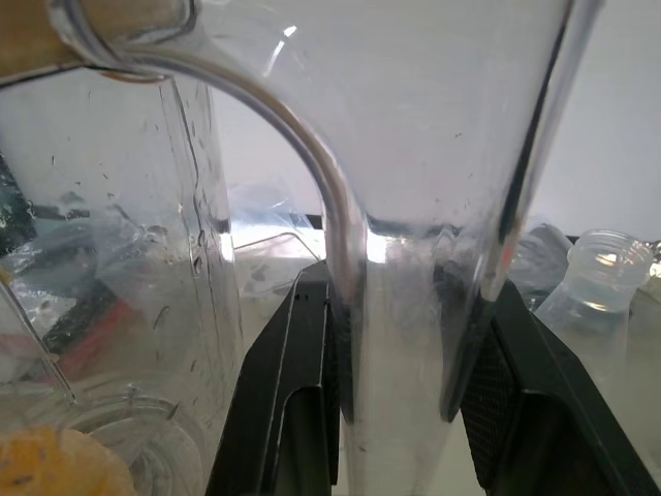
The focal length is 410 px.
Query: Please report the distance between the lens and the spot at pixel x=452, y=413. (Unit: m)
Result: Around 0.077 m.
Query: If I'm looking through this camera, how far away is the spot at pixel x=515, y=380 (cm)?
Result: Maybe 6.0 cm.
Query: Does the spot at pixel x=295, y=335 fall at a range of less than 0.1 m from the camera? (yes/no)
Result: Yes
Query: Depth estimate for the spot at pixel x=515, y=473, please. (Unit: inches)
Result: Maybe 2.4 in.
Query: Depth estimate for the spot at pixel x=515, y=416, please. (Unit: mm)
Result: Estimated at 61 mm.
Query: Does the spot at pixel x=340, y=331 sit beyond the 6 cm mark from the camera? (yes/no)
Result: Yes
